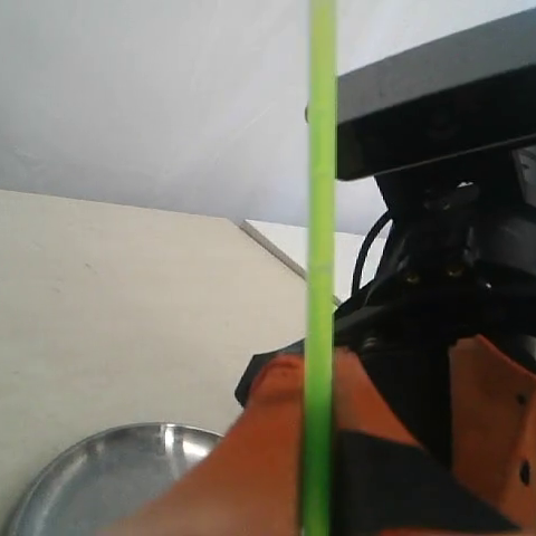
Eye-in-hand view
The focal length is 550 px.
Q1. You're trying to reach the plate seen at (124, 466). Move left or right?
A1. Left.

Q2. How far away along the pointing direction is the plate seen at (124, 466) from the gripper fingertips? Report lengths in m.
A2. Approximately 0.216 m.

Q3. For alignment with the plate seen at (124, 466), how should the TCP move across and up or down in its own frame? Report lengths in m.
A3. Left: 0.136 m, down: 0.218 m.

